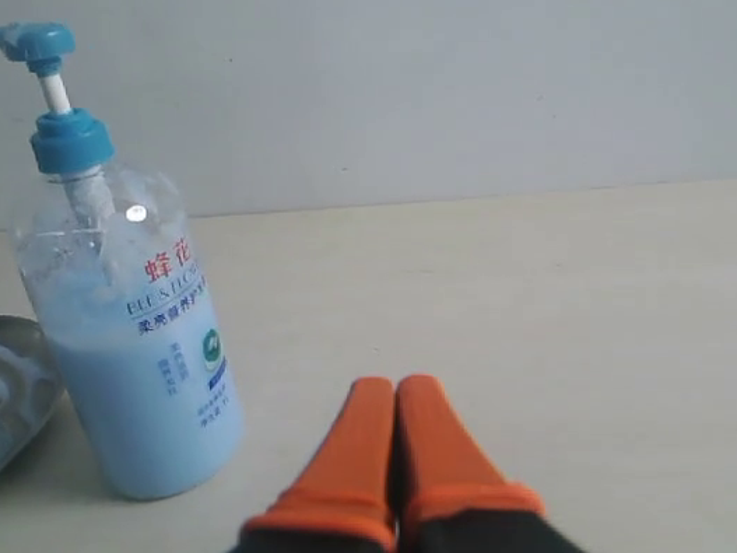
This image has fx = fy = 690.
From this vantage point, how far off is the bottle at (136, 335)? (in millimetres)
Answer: approx. 360 mm
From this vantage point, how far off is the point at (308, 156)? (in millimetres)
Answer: approx. 707 mm
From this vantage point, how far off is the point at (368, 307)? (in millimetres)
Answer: approx. 563 mm
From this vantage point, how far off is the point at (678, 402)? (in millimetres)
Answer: approx. 430 mm
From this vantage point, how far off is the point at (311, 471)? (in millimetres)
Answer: approx. 88 mm
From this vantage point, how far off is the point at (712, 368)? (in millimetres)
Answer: approx. 452 mm
